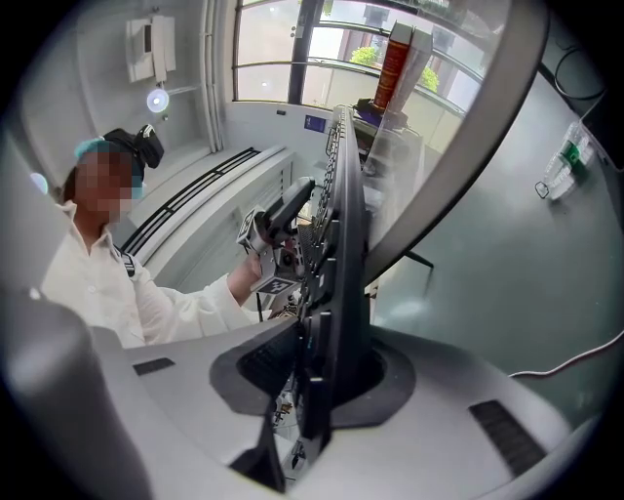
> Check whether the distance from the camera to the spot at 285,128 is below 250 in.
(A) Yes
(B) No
A
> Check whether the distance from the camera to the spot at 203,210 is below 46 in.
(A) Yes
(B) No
B
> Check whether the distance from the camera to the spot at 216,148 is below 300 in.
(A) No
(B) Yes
B
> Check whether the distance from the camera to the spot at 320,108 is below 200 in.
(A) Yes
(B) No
A
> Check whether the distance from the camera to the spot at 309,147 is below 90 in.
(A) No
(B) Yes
A
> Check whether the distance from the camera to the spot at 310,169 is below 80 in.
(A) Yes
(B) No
B
